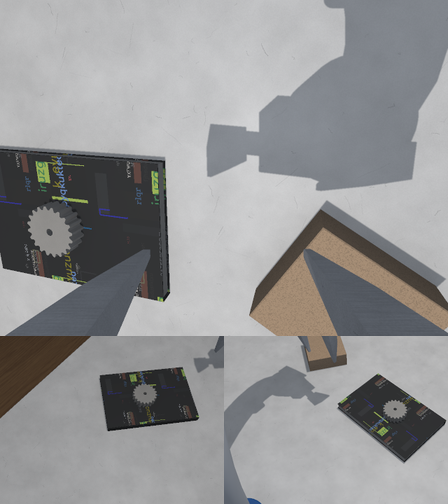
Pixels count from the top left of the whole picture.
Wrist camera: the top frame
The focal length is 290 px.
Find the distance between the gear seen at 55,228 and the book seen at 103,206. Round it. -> 5 cm
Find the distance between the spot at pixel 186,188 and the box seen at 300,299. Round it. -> 13 cm
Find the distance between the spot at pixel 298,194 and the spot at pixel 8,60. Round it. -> 31 cm
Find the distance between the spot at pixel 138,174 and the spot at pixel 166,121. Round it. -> 5 cm
